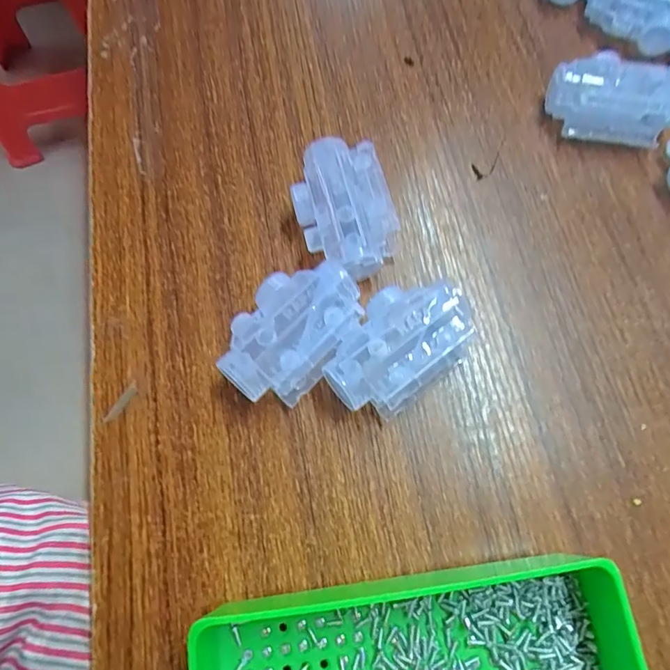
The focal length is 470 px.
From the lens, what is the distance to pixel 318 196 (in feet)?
0.75

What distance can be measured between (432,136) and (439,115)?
1.5cm

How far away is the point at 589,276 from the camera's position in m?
0.24

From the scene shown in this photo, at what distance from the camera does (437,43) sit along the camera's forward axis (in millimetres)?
285

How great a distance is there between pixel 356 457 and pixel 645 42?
29.2 cm

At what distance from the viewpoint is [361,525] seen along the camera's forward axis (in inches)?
8.11

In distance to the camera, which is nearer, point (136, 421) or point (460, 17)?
point (136, 421)

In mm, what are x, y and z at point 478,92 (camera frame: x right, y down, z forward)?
(84, -142, 278)

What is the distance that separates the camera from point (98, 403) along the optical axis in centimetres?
22.1

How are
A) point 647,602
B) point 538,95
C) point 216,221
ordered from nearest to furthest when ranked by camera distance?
point 647,602, point 216,221, point 538,95

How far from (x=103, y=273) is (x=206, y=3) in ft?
0.61

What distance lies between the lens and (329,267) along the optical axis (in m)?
0.22

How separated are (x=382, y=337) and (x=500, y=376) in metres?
0.06

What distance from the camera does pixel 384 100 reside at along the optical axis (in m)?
0.27

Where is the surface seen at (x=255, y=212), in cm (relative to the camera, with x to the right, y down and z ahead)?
(-4.2, -6.5, 25.1)

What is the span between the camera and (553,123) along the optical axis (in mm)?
271

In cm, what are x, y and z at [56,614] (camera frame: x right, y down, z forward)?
(-15.4, 15.5, 26.3)

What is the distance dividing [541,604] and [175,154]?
0.28 m

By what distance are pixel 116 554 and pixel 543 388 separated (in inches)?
8.02

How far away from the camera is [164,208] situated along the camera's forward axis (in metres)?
0.25

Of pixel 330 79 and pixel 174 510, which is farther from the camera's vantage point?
pixel 330 79

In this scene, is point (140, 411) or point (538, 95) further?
point (538, 95)

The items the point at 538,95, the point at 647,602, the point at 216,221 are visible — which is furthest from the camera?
the point at 538,95
